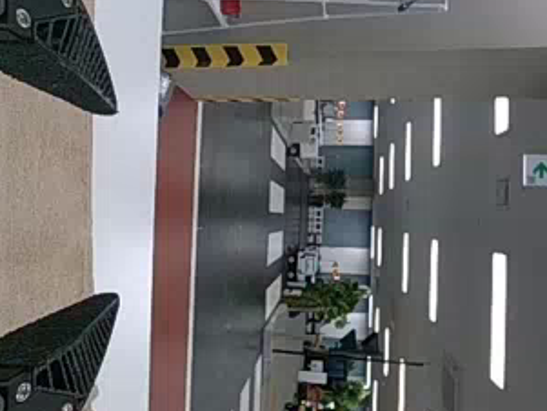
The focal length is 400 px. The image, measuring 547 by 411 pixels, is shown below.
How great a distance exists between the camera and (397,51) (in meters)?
2.05

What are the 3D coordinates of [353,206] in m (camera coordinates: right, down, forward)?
(2.115, 0.025, 10.500)

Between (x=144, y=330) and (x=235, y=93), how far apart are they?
7.912 ft

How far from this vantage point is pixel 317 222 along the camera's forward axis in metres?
10.62

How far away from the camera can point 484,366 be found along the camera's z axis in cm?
408.3

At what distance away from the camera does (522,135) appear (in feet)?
11.27

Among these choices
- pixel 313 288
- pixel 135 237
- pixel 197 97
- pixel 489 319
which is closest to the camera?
pixel 135 237

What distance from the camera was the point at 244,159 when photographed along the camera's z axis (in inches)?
191.29

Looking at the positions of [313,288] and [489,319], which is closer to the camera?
[489,319]

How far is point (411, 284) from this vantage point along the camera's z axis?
7.89 meters

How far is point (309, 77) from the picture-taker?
241.6 cm

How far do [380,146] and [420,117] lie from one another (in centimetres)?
249.0

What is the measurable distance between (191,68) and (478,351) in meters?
4.09

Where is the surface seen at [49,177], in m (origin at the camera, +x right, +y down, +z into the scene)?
(-0.206, -0.026, 0.359)

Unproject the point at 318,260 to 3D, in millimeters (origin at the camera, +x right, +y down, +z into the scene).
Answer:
(1146, 1404, 10030)

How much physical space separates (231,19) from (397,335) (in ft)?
28.67

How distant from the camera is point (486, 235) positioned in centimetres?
417.9

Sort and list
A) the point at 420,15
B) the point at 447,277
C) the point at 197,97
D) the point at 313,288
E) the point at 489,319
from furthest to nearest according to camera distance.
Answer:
1. the point at 313,288
2. the point at 447,277
3. the point at 489,319
4. the point at 197,97
5. the point at 420,15

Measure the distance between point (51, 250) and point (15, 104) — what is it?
132mm

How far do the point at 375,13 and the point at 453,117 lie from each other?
13.306ft

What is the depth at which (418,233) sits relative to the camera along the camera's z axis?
7425 millimetres

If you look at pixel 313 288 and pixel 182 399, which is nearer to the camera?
pixel 182 399

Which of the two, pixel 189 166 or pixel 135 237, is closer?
pixel 135 237
